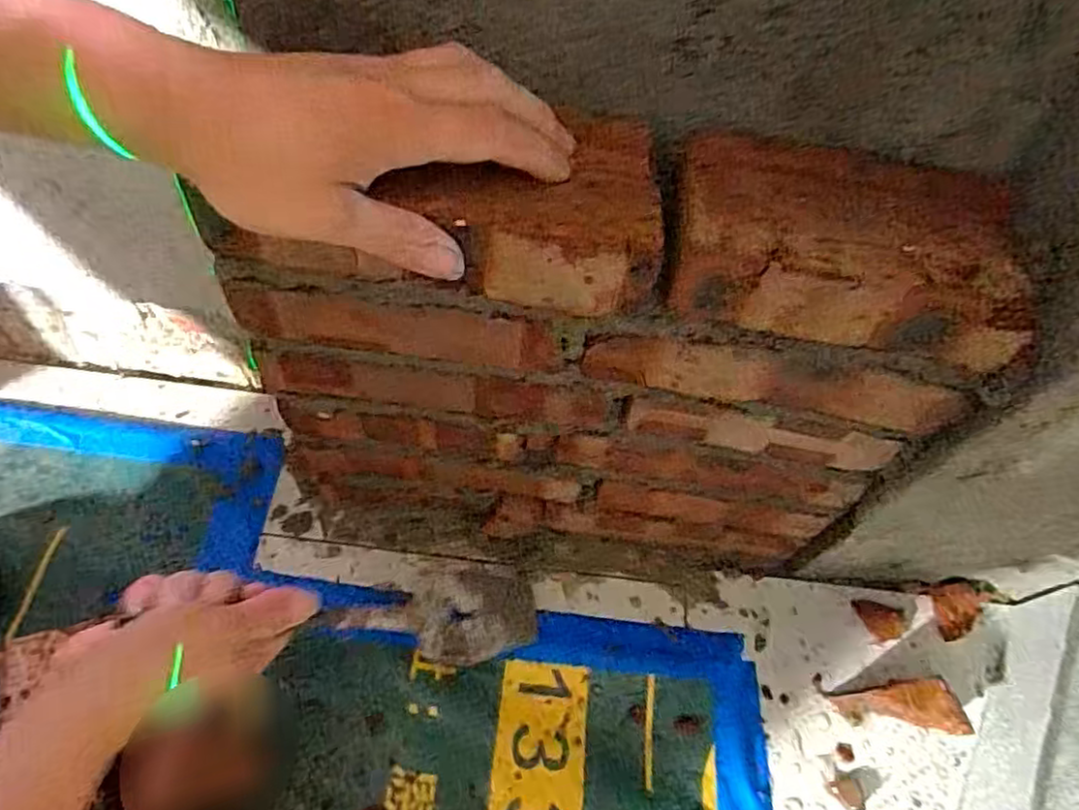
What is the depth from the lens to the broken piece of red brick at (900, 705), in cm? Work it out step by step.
Edge pixels: (827, 697), (968, 718)
True span across the view: about 10.9 cm
Apparent span = sqrt((968 - 827)^2 + (718 - 697)^2) = 143 px
Focal length: about 650 px
Depth = focal length * true span / apparent span = 650 * 10.9 / 143 = 49.5 cm
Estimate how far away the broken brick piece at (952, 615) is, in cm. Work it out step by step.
Edge pixels: (955, 581), (955, 641)
True span across the view: about 5.1 cm
Apparent span = 641 - 581 = 60 px
Depth = focal length * true span / apparent span = 650 * 5.1 / 60 = 55.2 cm
